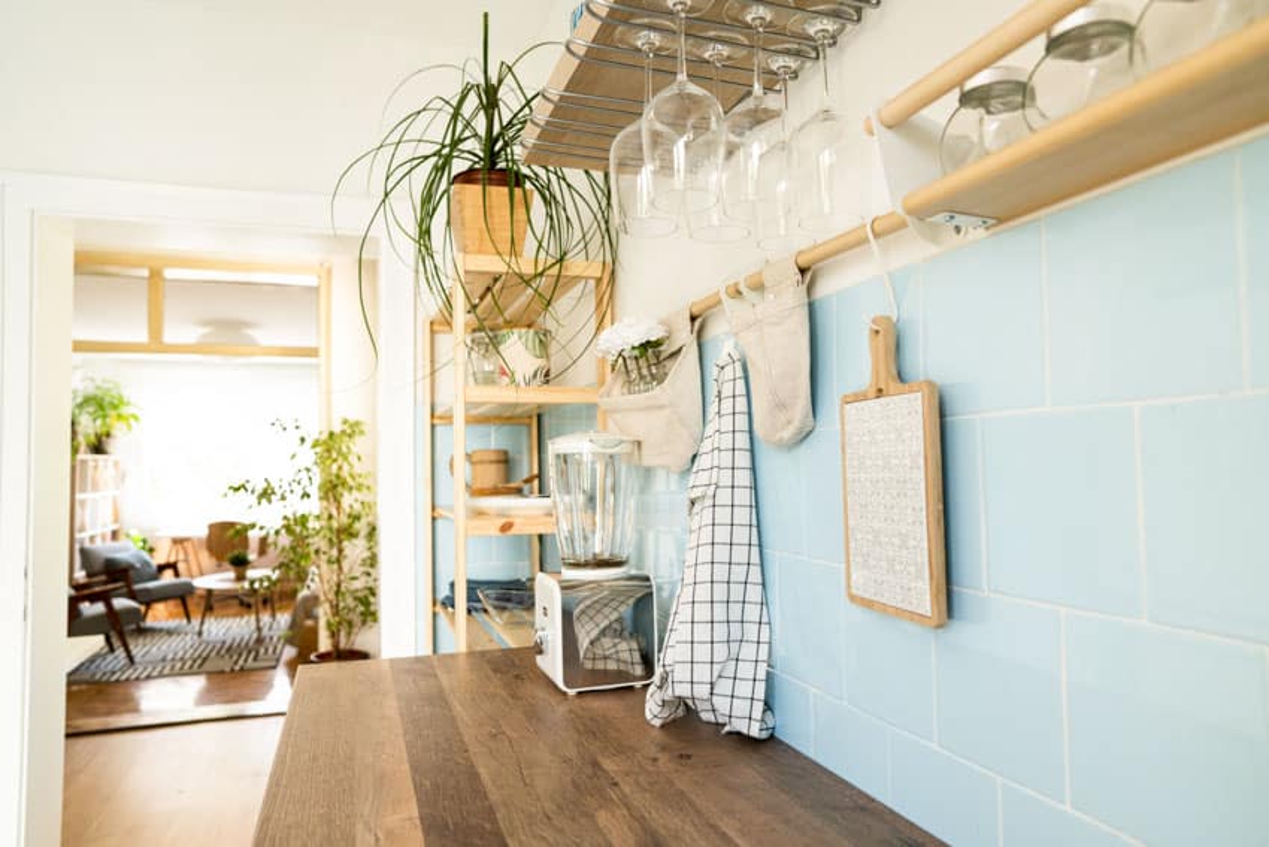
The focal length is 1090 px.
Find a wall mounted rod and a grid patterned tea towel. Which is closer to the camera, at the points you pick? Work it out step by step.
Wall mounted rod: at (809, 257), depth ≈ 132.6 cm
Grid patterned tea towel: at (718, 581), depth ≈ 148.3 cm
Compare the depths: 132.6 < 148.3
Answer: wall mounted rod
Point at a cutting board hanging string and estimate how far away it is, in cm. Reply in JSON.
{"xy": [883, 272], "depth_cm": 121.2}
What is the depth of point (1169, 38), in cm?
80.4
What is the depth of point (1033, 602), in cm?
105.3
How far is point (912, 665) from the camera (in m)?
1.21
